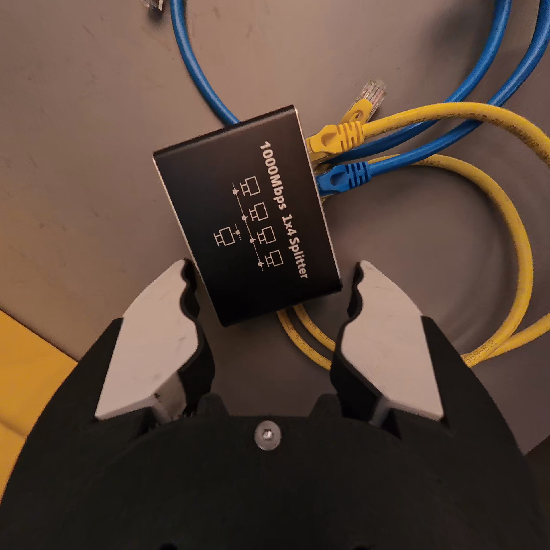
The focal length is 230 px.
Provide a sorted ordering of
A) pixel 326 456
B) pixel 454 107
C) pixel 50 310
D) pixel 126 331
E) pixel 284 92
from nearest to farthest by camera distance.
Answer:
1. pixel 326 456
2. pixel 126 331
3. pixel 454 107
4. pixel 284 92
5. pixel 50 310

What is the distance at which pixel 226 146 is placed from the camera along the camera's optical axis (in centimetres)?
9.3

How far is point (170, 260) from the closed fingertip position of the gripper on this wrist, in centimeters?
6.4

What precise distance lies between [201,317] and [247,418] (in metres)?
0.104

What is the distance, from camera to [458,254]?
0.140 metres

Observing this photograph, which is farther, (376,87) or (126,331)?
(376,87)

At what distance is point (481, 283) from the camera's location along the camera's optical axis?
14.2 centimetres

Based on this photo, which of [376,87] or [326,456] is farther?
[376,87]

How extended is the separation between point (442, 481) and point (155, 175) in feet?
0.547

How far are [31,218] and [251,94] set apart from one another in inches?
5.81

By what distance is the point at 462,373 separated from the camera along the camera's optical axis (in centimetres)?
6.6

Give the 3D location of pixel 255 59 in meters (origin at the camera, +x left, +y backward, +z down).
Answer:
(0.010, -0.123, -0.115)

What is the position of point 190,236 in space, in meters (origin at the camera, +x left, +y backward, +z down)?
(0.037, -0.101, -0.017)

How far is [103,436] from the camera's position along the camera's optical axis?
53mm

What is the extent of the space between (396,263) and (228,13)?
0.163m

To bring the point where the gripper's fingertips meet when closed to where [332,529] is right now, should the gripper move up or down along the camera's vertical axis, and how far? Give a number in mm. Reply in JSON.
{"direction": "down", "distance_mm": 51}

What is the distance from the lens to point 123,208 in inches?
5.37

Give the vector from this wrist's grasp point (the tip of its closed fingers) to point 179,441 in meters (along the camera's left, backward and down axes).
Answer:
(0.020, 0.095, 0.044)

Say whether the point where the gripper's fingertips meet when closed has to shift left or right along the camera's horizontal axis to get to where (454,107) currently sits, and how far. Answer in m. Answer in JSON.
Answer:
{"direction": "right", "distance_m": 0.080}

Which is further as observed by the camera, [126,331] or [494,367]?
[494,367]

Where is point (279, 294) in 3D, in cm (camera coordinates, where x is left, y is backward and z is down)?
(-0.2, -10.8, 0.9)

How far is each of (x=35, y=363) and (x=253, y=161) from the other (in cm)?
16.7

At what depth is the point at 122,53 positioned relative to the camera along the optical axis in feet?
0.402

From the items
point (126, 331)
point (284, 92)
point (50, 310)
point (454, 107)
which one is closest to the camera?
point (126, 331)

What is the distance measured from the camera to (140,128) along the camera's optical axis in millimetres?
129

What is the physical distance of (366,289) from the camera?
10.0 centimetres

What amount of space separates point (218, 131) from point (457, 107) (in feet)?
0.348
